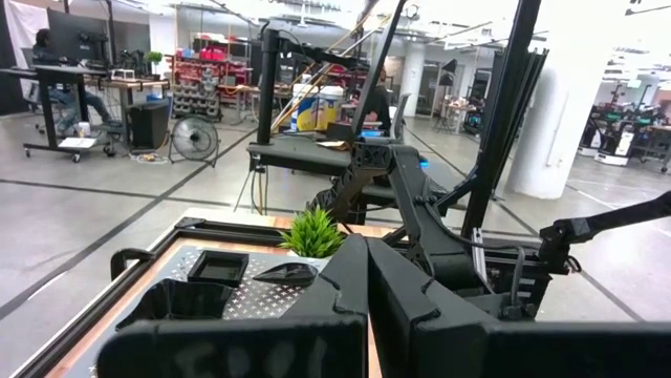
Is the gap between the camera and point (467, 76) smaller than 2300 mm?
No.
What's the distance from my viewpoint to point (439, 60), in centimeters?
Estimated at 435.8 cm.
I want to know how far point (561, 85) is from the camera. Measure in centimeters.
About 326.9 cm.
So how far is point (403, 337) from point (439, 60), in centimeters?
Close to 480.2 cm.
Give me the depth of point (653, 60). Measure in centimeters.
411.4 cm, roughly.
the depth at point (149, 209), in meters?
2.421 m.
